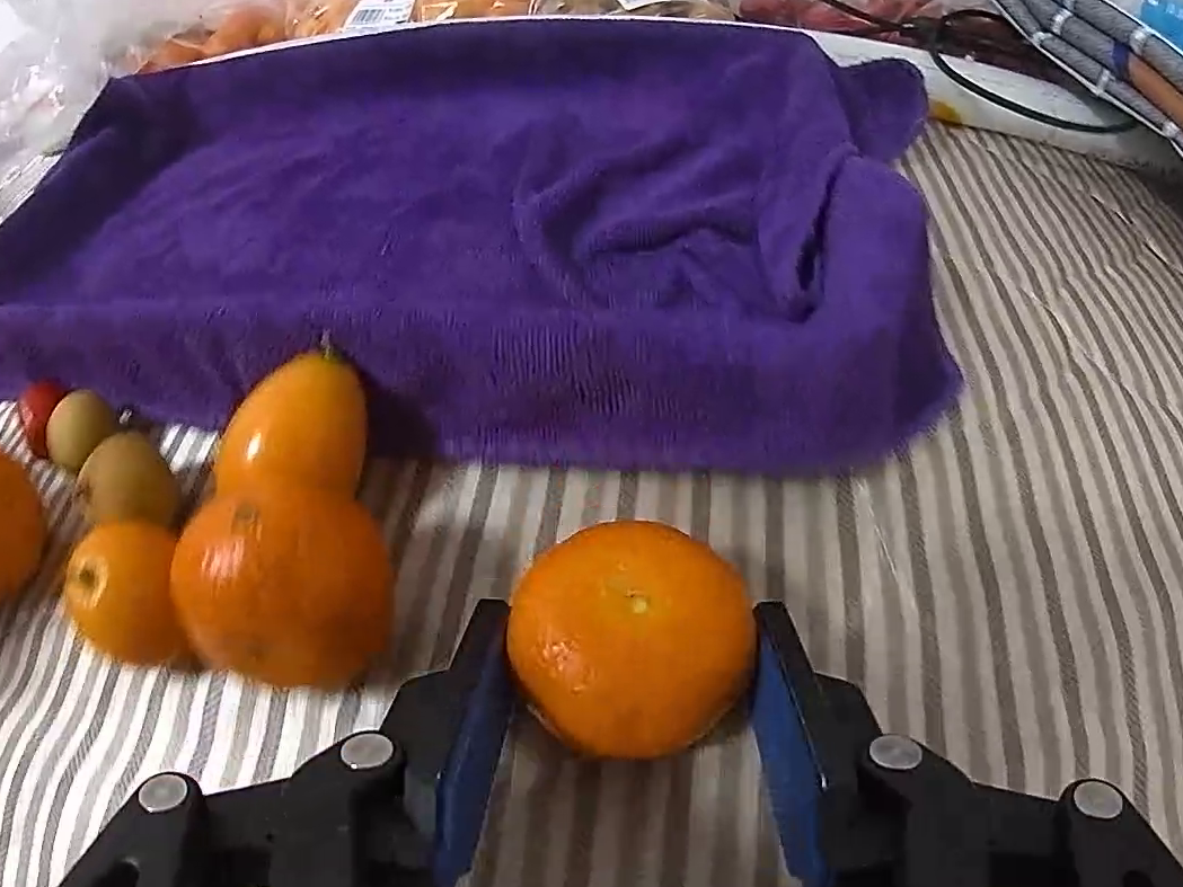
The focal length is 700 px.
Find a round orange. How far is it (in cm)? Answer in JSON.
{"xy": [632, 626], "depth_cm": 10.0}
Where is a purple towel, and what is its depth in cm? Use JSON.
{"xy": [570, 239], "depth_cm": 19.9}
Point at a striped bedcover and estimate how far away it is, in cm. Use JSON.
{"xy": [1146, 565], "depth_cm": 13.1}
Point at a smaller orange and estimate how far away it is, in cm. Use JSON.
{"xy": [118, 575], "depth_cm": 10.4}
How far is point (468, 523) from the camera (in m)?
0.145
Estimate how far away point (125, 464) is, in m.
0.130
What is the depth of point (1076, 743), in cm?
10.7
